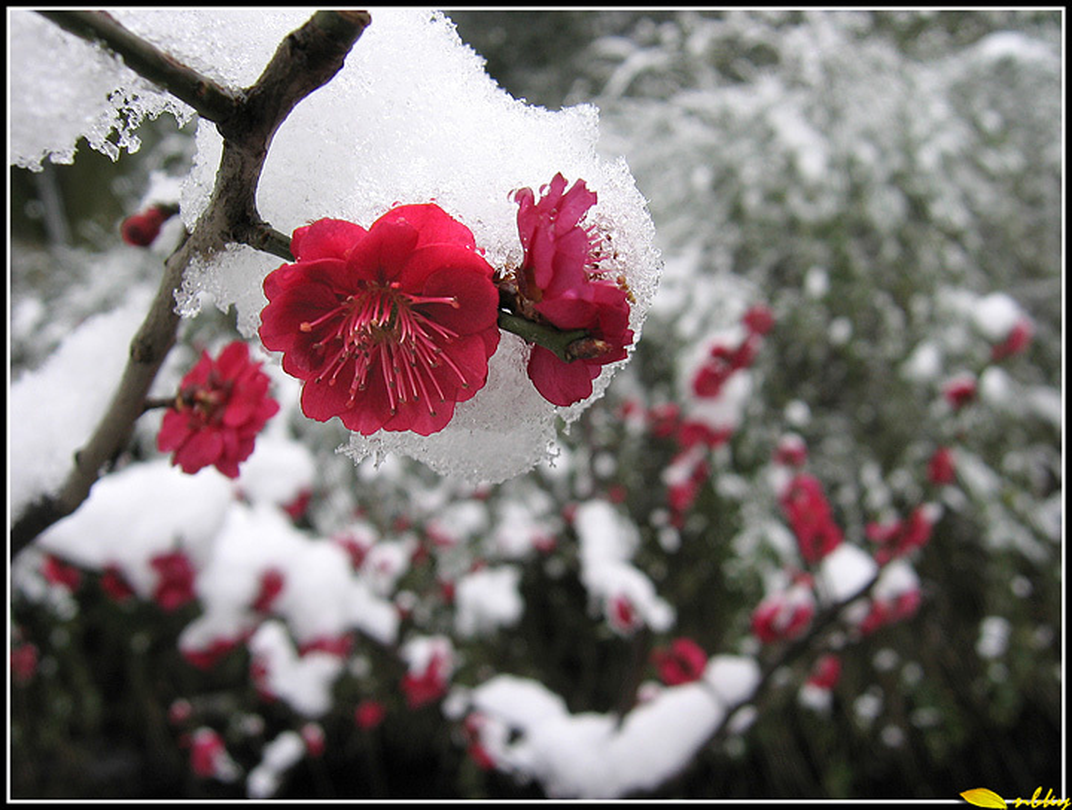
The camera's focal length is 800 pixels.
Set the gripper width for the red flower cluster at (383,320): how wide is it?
About 0.028 m.
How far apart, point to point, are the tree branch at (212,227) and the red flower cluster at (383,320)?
About 0.025 m.
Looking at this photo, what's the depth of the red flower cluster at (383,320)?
About 0.097 m.
